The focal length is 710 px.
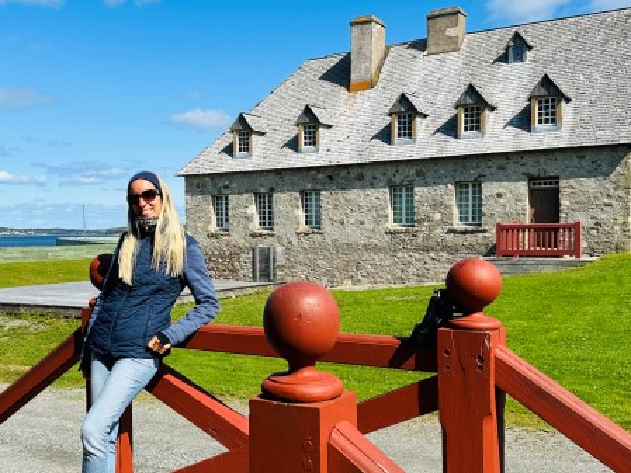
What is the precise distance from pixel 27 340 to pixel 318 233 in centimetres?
1424

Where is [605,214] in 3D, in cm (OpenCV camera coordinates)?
(856, -64, 2210)

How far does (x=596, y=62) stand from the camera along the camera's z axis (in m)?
24.3

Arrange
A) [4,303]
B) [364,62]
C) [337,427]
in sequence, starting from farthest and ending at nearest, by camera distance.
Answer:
1. [364,62]
2. [4,303]
3. [337,427]

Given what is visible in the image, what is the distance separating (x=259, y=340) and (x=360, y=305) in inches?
541

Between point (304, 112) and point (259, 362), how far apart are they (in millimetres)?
16513

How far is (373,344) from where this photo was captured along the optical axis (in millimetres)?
2696

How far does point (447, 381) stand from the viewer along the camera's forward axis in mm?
2457

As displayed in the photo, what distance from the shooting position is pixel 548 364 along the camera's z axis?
10.3 metres

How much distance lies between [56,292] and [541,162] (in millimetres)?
15074

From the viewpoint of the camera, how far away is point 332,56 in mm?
29721

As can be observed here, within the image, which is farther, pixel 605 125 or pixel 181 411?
pixel 605 125

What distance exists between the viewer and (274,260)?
81.8 ft

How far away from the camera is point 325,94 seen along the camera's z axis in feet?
92.8

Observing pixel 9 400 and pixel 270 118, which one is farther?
pixel 270 118

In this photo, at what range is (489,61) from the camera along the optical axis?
26.1 metres

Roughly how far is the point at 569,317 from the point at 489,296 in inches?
466

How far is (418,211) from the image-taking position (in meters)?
24.7

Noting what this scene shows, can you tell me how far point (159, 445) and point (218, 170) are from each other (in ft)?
69.2

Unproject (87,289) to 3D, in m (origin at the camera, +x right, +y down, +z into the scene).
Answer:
(-6.71, 1.57, 20.48)

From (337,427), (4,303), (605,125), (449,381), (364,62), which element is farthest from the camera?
(364,62)

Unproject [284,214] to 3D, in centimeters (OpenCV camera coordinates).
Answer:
(-119, -84, 2690)
